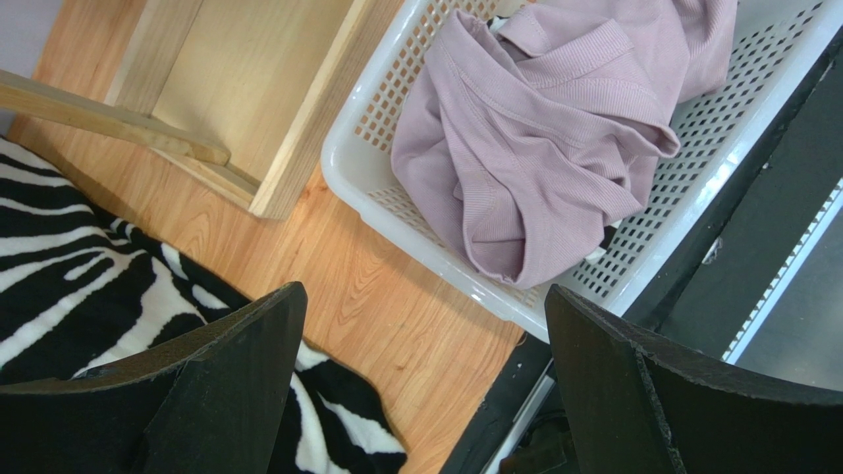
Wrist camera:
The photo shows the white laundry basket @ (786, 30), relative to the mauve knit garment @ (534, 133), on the right.
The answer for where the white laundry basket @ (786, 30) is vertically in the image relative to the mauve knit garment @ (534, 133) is up.
